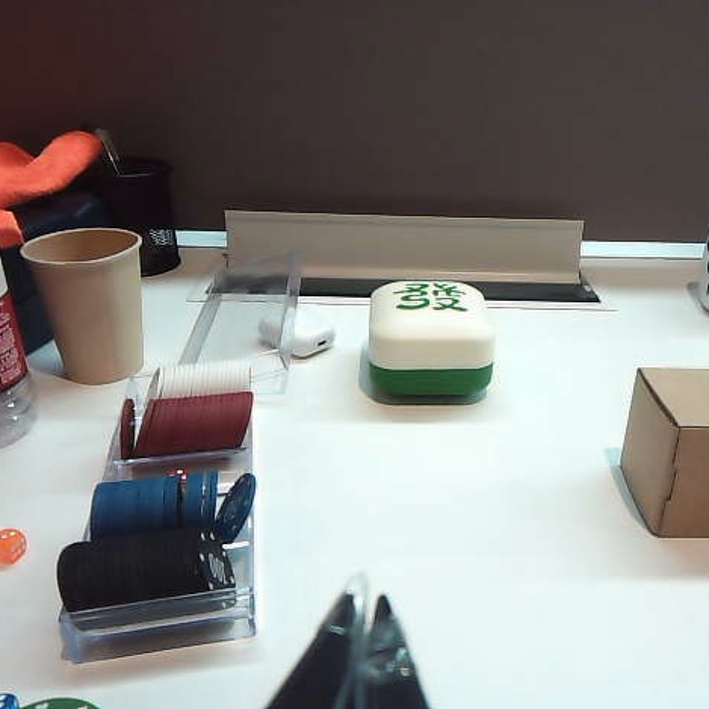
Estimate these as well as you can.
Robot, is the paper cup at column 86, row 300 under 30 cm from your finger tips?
no
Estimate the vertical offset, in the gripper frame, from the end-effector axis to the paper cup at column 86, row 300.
11.0 cm down
